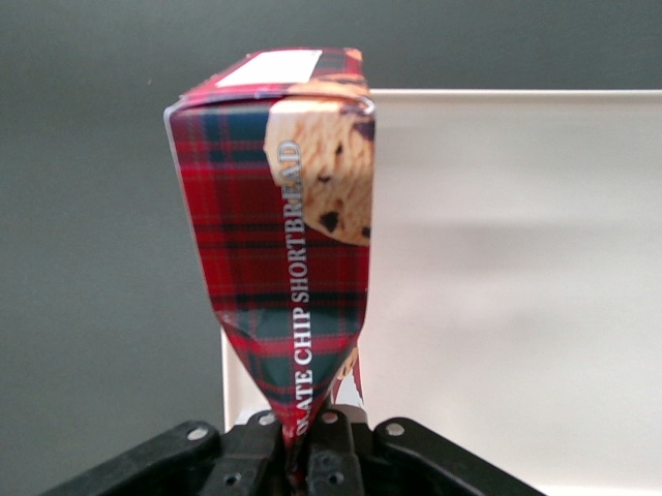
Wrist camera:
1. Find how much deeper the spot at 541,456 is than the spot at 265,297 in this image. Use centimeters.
19.2
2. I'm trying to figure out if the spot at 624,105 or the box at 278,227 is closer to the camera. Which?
box at 278,227
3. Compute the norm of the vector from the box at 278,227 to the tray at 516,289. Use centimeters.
23.3
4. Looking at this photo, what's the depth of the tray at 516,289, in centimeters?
27.3
